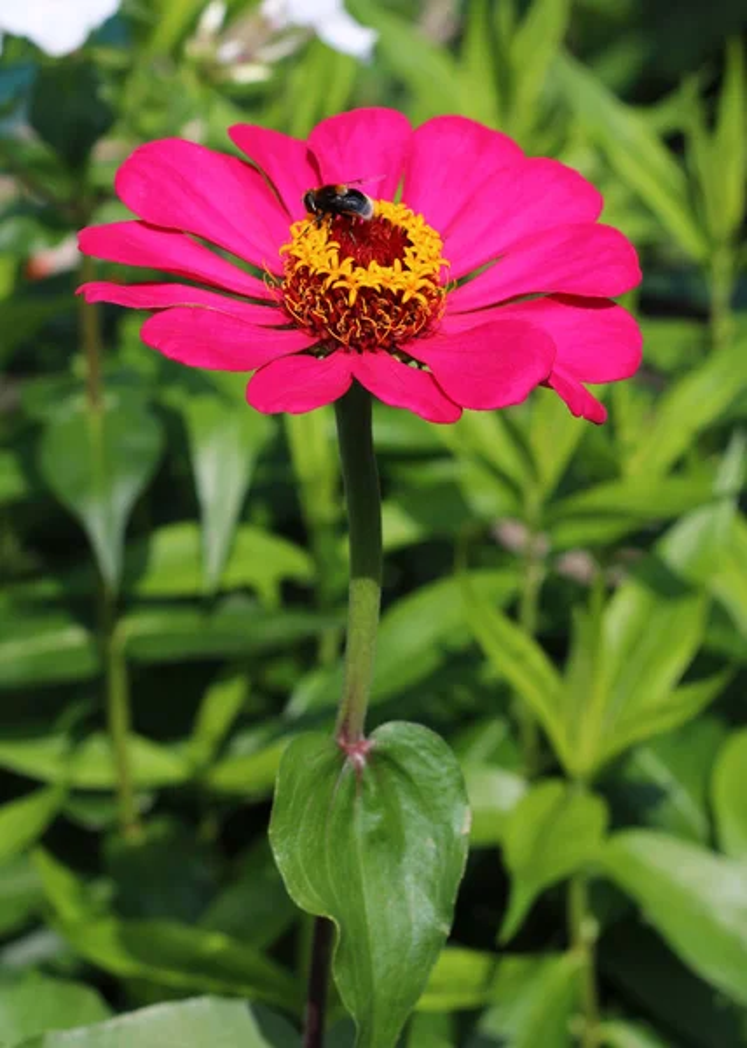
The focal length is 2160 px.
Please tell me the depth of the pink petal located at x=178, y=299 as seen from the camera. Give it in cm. The camera is separated from the pink petal located at x=178, y=299 by 30.5 centimeters.
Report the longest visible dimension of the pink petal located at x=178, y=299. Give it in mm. The overall length of the pink petal located at x=178, y=299 works out to 29 millimeters.
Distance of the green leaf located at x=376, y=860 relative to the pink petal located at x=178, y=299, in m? The direct distance between the pink petal located at x=178, y=299 and the green leaf located at x=376, y=860 works out to 0.084 meters.
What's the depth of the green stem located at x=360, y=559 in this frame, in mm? The green stem located at x=360, y=559 is at a depth of 302 millimeters.
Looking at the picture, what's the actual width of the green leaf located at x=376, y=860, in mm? The span of the green leaf located at x=376, y=860 from edge to edge is 26 millimeters.
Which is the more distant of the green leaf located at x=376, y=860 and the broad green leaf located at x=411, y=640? Out of the green leaf located at x=376, y=860 and the broad green leaf located at x=411, y=640, the one further from the camera is the broad green leaf.
